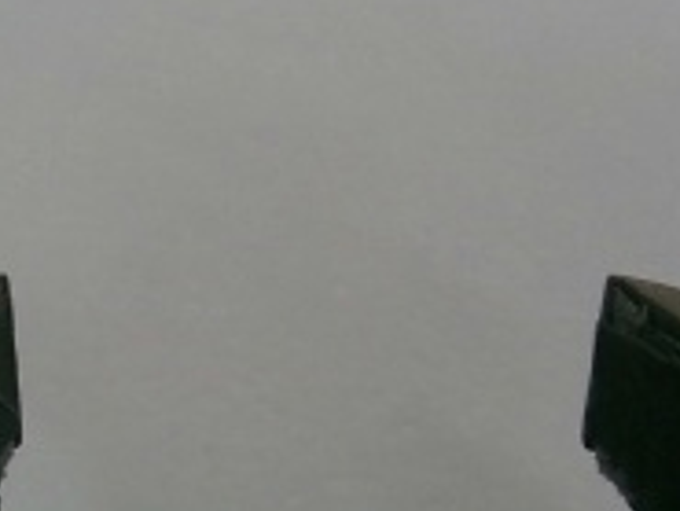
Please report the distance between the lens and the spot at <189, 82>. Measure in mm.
Approx. 256 mm
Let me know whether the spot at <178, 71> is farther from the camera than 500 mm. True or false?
False
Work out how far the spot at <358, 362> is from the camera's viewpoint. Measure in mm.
Approx. 213 mm
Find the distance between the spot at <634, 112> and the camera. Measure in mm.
Approx. 271 mm
